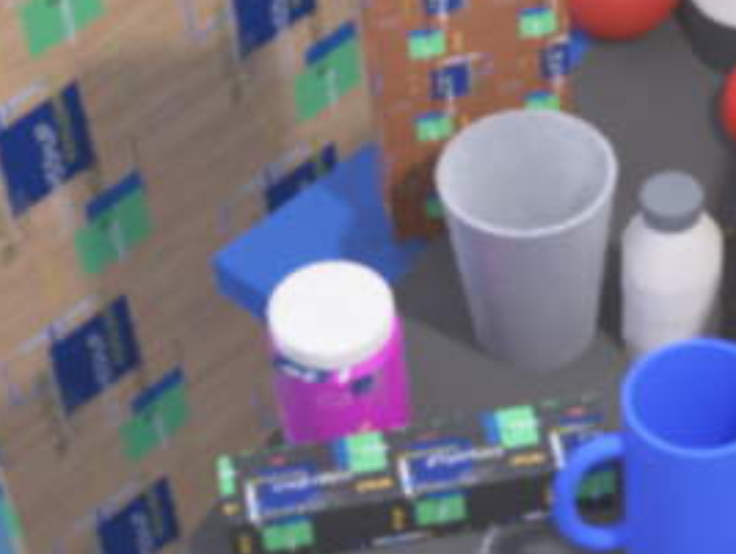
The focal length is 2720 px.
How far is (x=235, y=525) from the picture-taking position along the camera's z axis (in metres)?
1.305

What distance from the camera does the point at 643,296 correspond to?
1.358m

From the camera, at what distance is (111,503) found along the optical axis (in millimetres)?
2069

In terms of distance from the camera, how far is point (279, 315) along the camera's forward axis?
1313 mm

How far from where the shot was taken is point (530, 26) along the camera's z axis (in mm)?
1382

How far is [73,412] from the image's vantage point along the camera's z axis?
1978 millimetres
